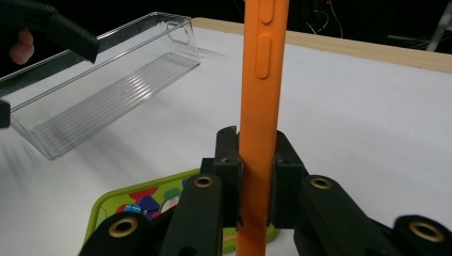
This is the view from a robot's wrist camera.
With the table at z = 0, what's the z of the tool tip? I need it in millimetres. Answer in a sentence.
The drop is 98 mm.

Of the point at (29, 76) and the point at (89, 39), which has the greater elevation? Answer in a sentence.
The point at (89, 39) is higher.

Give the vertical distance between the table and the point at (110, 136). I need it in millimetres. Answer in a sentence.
It's 0 mm up.

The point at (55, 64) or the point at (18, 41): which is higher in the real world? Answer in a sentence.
It's the point at (18, 41).

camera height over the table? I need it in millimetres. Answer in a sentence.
It's 180 mm up.

